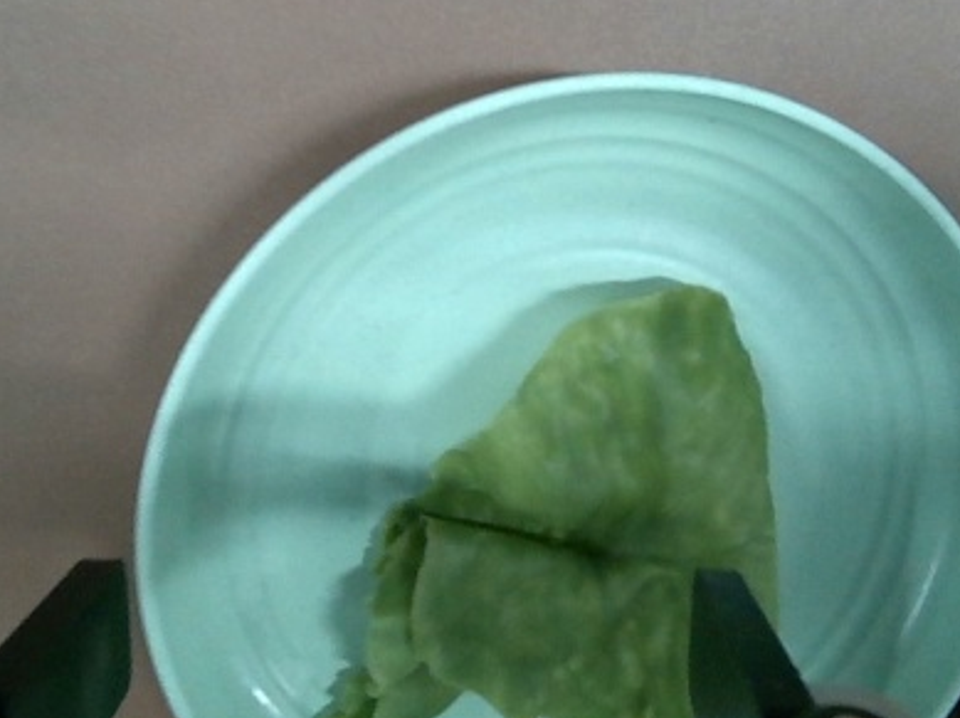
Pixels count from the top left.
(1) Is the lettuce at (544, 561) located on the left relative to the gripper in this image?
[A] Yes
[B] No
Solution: B
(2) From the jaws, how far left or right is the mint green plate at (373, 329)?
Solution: 1.0 centimeters to the left
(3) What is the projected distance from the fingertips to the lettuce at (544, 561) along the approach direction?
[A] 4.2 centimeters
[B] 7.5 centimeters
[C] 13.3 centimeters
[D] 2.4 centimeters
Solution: A
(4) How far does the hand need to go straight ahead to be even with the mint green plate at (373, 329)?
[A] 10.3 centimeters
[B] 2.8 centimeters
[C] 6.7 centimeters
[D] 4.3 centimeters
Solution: D
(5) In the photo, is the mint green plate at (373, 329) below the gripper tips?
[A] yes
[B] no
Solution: B
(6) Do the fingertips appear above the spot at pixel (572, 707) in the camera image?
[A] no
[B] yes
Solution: B
